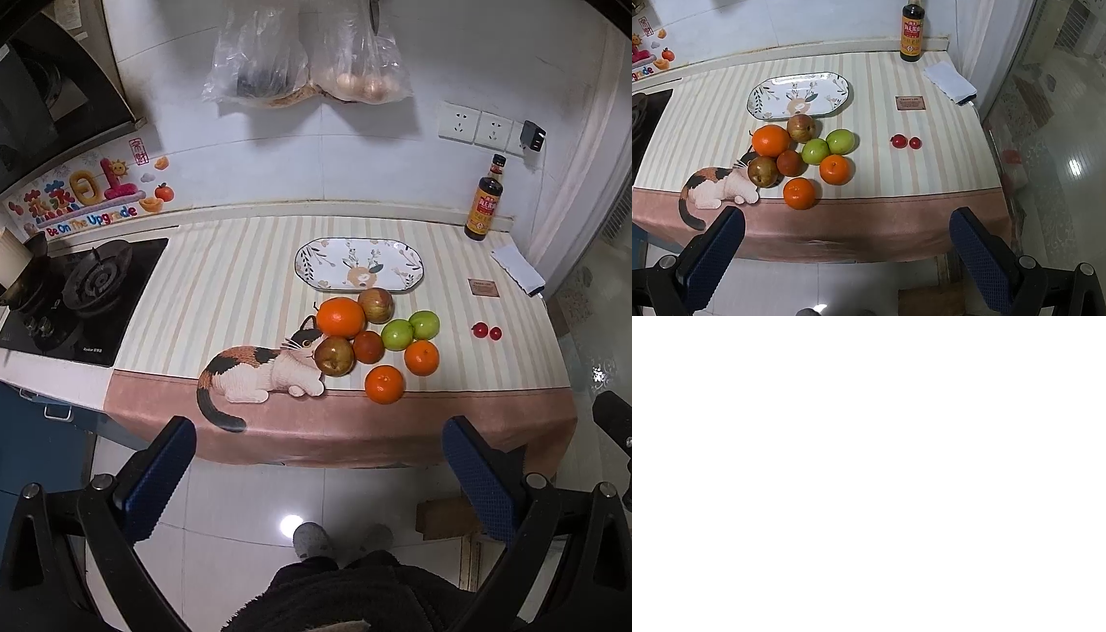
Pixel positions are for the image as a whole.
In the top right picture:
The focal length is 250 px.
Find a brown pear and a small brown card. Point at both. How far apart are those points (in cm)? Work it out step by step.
Brown pear: pixel (763, 171), depth ~ 48.1 cm
Small brown card: pixel (911, 102), depth ~ 62.2 cm
Gap across the image ~ 36.9 cm
Depth gap = 62.2 - 48.1 = 14.1 cm
Straight-line distance = sqrt(gap across the image**2 + depth gap**2) = sqrt(36.9**2 + 14.1**2) = 39.5 cm
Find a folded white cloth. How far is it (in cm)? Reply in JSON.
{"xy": [949, 82], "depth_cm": 63.6}
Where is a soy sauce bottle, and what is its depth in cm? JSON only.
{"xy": [912, 26], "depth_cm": 61.3}
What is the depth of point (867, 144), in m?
0.561
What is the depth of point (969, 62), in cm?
65.6
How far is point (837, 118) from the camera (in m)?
0.611
